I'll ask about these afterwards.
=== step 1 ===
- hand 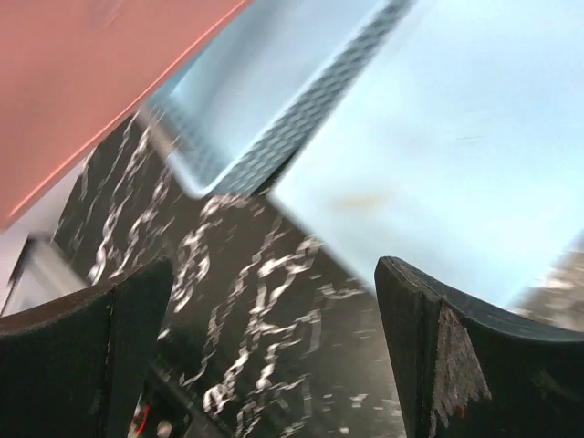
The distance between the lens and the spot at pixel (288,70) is 398 millimeters.
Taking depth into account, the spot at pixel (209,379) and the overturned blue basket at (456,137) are 364 millimeters apart.
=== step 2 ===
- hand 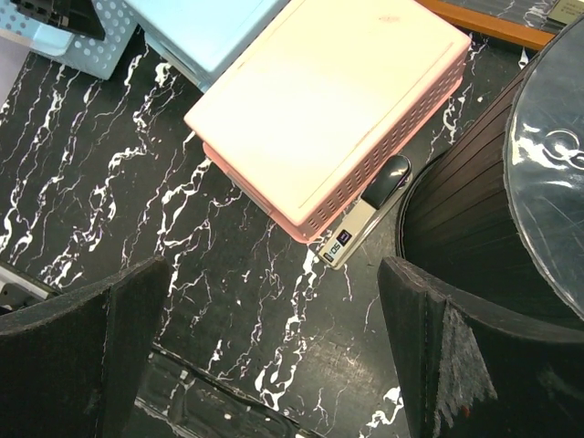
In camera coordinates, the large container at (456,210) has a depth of 228 millimeters.
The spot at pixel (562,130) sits 159 millimeters from the camera.
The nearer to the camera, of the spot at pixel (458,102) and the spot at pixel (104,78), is the spot at pixel (458,102).
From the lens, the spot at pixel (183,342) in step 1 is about 438 millimeters away.
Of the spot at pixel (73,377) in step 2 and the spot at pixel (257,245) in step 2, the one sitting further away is the spot at pixel (257,245) in step 2.
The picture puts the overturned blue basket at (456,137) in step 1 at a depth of 245 millimeters.
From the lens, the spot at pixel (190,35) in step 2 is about 432 millimeters away.
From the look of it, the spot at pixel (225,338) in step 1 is 412 millimeters from the camera.
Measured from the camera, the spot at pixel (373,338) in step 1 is 343 millimeters away.
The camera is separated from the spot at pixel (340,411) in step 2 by 412 millimeters.
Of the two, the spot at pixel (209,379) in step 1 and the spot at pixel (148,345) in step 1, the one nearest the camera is the spot at pixel (148,345) in step 1.
